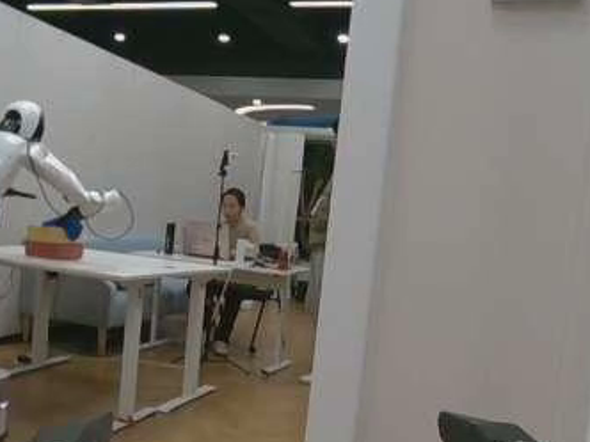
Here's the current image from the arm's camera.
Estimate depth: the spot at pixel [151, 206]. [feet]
19.4ft.

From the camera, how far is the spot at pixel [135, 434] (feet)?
10.1ft.

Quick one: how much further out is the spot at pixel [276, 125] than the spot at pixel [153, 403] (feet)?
8.8ft.

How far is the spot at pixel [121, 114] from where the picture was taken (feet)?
18.1ft.

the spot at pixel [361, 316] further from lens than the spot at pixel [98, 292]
No.

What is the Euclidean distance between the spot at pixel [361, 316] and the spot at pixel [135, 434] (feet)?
8.6ft.

